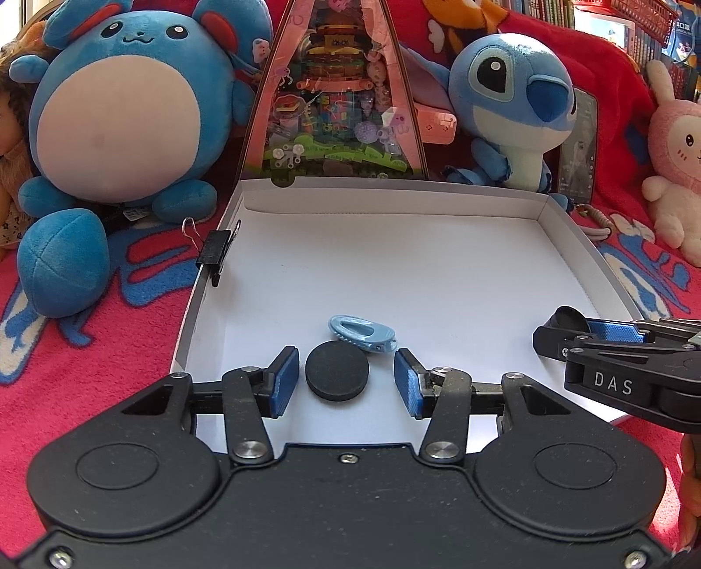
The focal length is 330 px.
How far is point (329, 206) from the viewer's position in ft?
0.902

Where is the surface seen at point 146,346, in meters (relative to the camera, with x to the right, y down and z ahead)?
(-0.123, 0.043, 0.169)

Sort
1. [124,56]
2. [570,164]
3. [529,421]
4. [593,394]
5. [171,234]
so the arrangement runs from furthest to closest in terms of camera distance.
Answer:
1. [570,164]
2. [171,234]
3. [124,56]
4. [593,394]
5. [529,421]

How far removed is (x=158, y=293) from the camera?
0.200 m

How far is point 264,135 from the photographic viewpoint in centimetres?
25.8

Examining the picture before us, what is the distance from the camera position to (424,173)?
0.919 ft

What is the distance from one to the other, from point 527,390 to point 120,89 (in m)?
0.290

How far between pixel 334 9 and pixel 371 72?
64 millimetres

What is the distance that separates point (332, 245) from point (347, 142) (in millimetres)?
97

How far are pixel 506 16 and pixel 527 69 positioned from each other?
0.156 meters

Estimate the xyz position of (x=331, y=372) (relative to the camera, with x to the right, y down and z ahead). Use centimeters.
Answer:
(-0.9, 5.0, 16.3)

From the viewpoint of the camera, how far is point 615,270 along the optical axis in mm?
256

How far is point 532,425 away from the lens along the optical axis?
6.2 centimetres

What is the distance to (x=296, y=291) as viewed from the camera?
211 mm

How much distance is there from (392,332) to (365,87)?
7.84 inches

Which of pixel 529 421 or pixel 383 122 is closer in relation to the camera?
pixel 529 421

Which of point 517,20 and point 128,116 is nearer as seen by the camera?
point 128,116

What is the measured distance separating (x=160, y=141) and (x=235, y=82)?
8.6 cm

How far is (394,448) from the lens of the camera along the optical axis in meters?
0.062

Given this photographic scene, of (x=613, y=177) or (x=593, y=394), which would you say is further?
(x=613, y=177)

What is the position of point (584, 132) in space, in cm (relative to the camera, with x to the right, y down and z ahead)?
(31.7, -19.1, 32.3)

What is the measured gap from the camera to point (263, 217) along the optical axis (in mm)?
267

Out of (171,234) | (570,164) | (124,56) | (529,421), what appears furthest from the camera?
(570,164)
